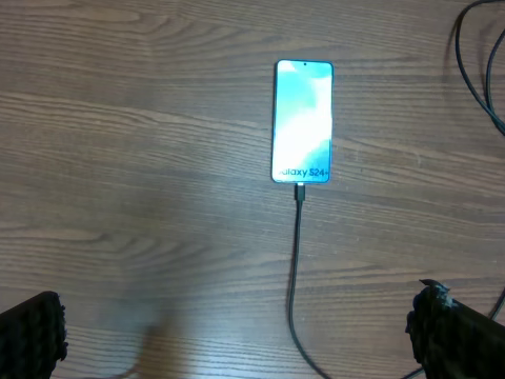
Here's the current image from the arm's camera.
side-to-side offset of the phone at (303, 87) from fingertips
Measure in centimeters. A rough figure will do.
10 cm to the right.

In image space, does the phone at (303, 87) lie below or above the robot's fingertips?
Above.

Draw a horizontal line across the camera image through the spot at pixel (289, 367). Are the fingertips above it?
Yes.

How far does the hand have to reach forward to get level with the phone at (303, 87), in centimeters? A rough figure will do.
~38 cm.

